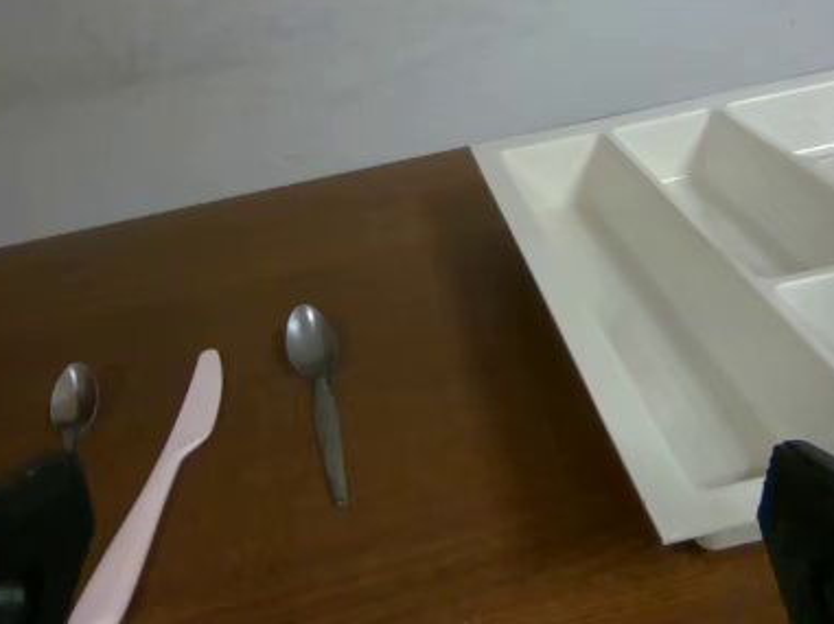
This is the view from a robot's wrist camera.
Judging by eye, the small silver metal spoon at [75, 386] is 0.401 meters from the camera.
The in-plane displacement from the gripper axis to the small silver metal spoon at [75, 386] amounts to 0.201 meters left and 0.183 meters down.
